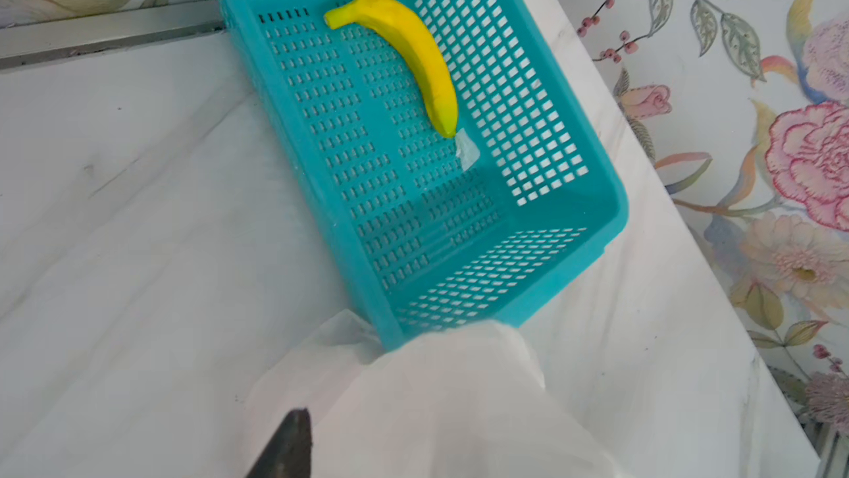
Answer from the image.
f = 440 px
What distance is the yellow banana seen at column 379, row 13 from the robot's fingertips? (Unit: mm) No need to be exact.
Close to 388 millimetres.

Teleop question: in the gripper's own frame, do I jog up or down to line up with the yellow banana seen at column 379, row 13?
Move the gripper up.

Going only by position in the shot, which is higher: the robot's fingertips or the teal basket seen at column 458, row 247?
The teal basket seen at column 458, row 247 is higher in the shot.

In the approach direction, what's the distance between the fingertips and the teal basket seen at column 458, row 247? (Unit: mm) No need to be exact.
Something like 284 millimetres.

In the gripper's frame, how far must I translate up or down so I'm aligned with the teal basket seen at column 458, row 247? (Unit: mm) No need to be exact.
It's 146 millimetres down in the gripper's frame.

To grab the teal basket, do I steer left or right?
Confirmed: right.

